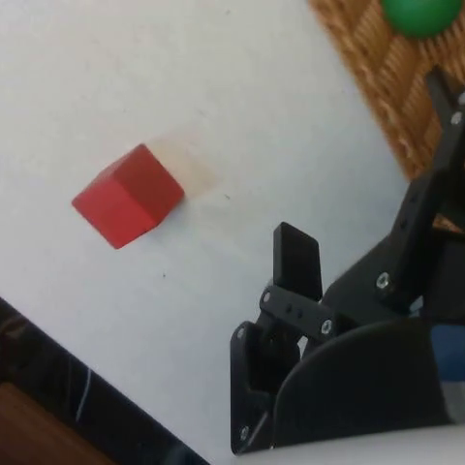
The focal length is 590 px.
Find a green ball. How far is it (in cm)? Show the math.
Location: (416, 18)
Edge pixels: (387, 18), (454, 18)
Apparent size = 454 - 387 = 67 px
Physical size: about 3.3 cm
Distance = focal length * physical size / apparent size = 590 * 3.3 / 67 = 29.1 cm
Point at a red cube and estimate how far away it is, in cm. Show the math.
Location: (134, 193)
Edge pixels: (97, 229), (162, 167)
Apparent size = sqrt((162 - 97)^2 + (229 - 167)^2) = 90 px
Physical size: about 6.6 cm
Distance = focal length * physical size / apparent size = 590 * 6.6 / 90 = 43.3 cm
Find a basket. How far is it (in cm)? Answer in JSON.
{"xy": [390, 63], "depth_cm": 31.8}
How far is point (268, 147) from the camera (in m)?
0.420
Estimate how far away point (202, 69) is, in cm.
39.7
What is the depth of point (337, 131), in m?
0.400
